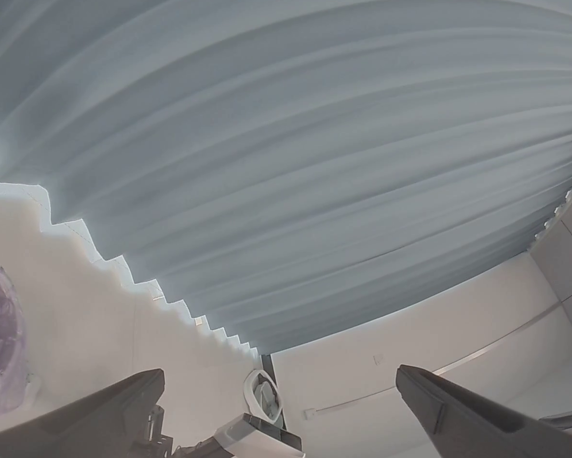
Q: Relative to the camera, is the spot at <61, 235> nearer than the spot at <189, 323>?
A: yes
Q: Relative to the camera, is the spot at <415, 347> nearer than the spot at <412, 40>?
A: no
Q: Relative to the camera, is the spot at <449, 270> nearer than the spot at <281, 371>?
A: yes
Q: the depth at the spot at <453, 317>? (in feet)
A: ~5.8 feet
Q: What's the length of the vector from the spot at <449, 270> to the spot at <61, 235>? (in feet)
A: ~6.7 feet
